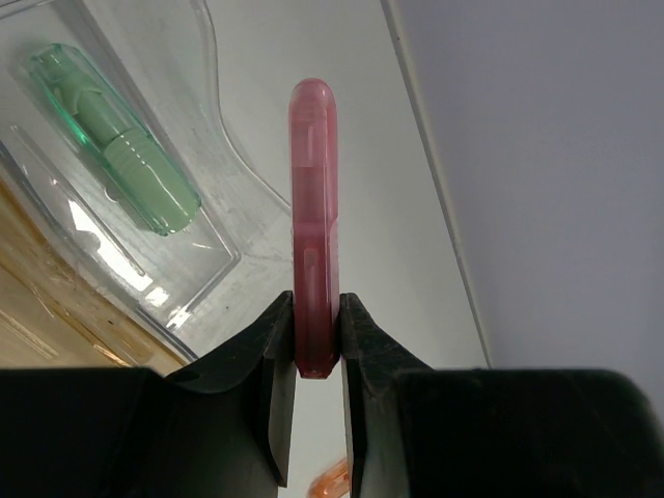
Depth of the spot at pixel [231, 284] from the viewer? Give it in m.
About 0.238 m.
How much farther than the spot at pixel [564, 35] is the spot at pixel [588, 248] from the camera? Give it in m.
About 0.147 m.
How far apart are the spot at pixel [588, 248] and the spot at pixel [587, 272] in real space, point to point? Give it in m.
About 0.044 m.
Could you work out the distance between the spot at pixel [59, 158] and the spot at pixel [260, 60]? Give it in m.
About 0.123 m.
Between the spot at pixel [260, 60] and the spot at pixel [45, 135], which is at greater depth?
The spot at pixel [260, 60].
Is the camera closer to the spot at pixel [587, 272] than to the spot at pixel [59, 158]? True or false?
False.
